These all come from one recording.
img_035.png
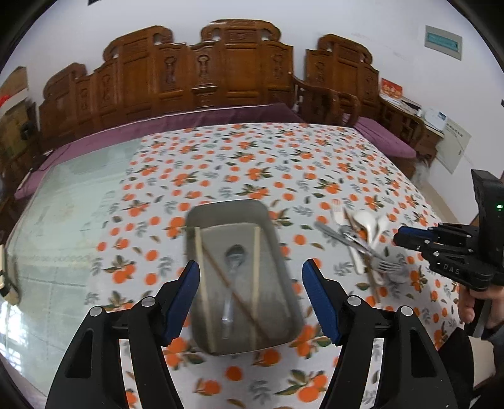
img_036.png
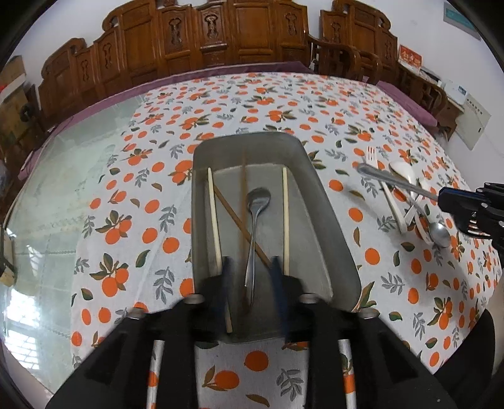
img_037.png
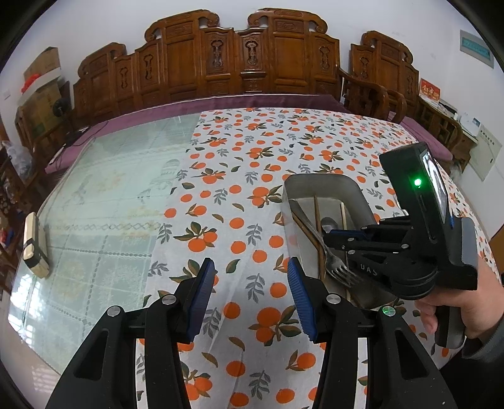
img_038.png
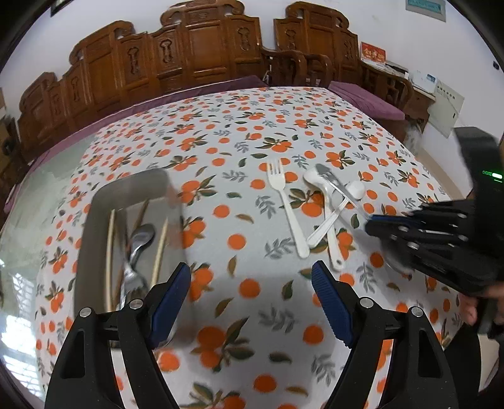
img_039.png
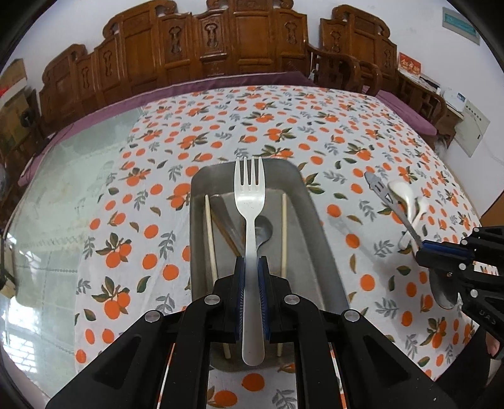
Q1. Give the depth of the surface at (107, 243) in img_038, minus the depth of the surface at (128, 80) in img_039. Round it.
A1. -0.61 metres.

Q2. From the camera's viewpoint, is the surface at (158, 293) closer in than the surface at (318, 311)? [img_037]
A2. No.

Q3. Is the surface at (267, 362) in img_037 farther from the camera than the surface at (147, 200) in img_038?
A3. No.

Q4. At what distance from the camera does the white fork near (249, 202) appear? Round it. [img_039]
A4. Around 0.16 metres.

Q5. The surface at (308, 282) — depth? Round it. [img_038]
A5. Around 0.19 metres.

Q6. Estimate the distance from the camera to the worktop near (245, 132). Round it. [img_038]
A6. Around 0.37 metres.

